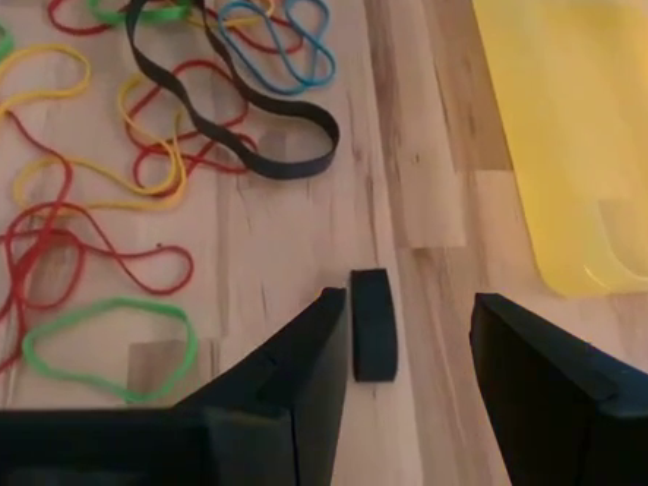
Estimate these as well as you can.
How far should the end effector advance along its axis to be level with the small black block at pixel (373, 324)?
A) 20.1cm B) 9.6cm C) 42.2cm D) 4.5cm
B) 9.6cm
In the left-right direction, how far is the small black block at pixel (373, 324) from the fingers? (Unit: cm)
0.9cm to the left
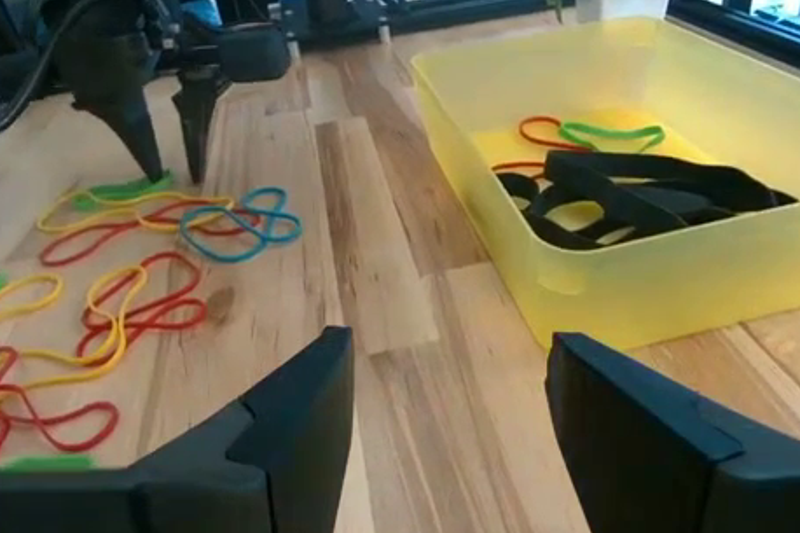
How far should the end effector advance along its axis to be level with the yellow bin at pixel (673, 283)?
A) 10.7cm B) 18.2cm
A) 10.7cm
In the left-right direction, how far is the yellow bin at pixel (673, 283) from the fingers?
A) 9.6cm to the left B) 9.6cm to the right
B) 9.6cm to the right
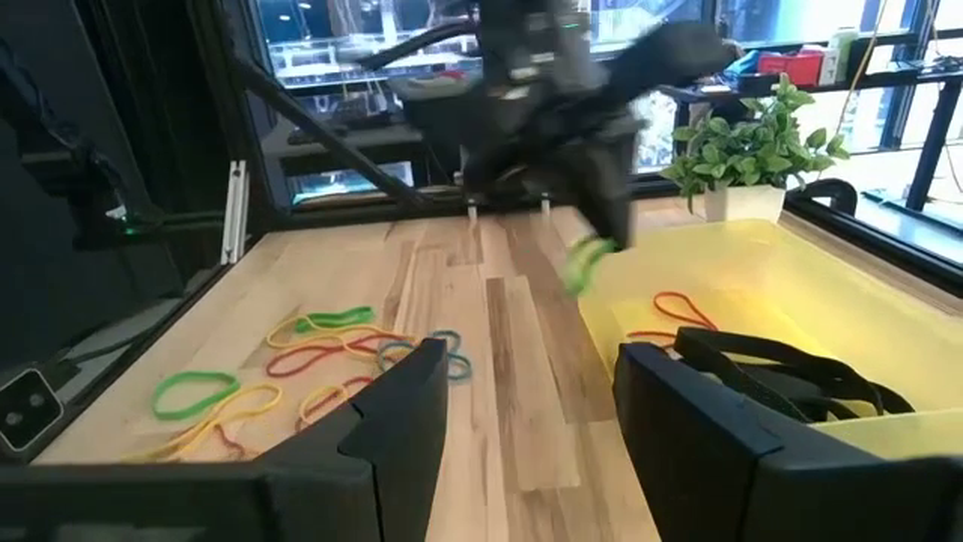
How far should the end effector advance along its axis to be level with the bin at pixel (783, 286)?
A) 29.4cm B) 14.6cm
A) 29.4cm
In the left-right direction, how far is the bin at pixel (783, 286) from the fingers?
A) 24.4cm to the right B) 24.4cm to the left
A) 24.4cm to the right
